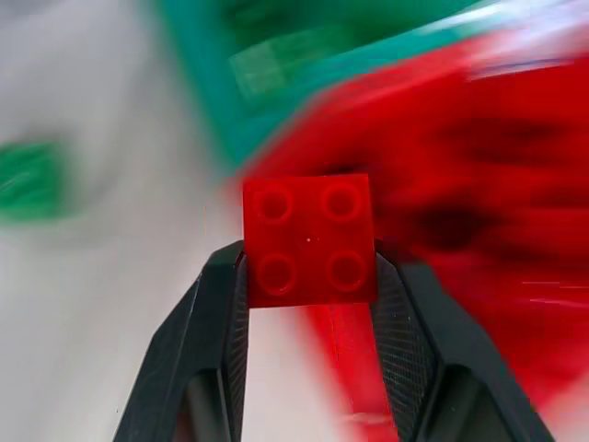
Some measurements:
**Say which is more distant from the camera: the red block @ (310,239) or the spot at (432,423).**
red block @ (310,239)

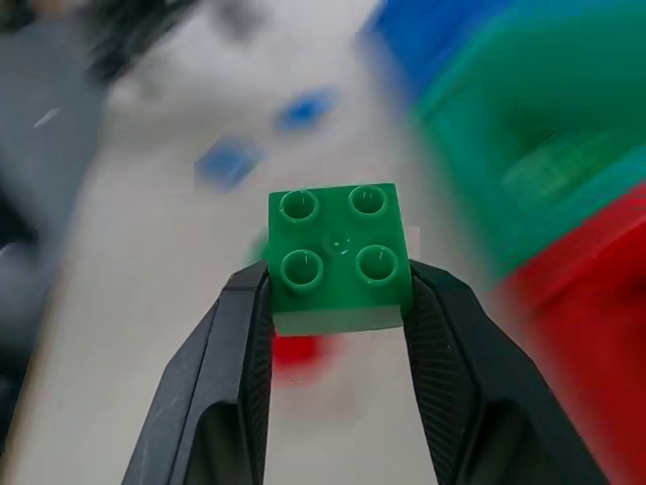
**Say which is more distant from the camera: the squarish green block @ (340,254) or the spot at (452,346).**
squarish green block @ (340,254)

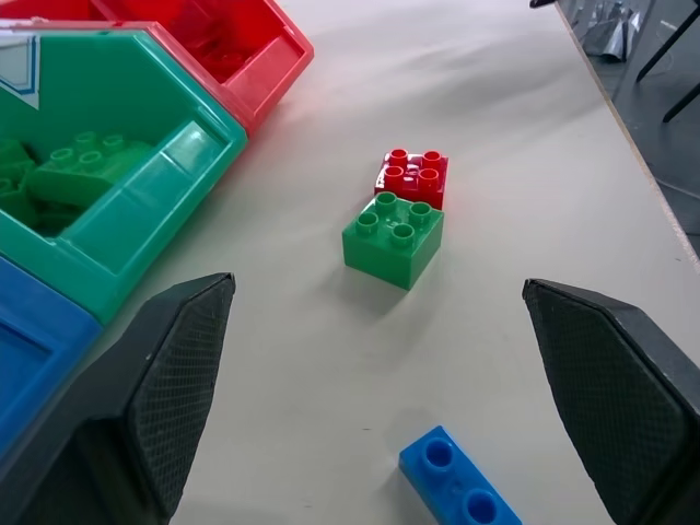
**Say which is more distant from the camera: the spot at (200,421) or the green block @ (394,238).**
green block @ (394,238)

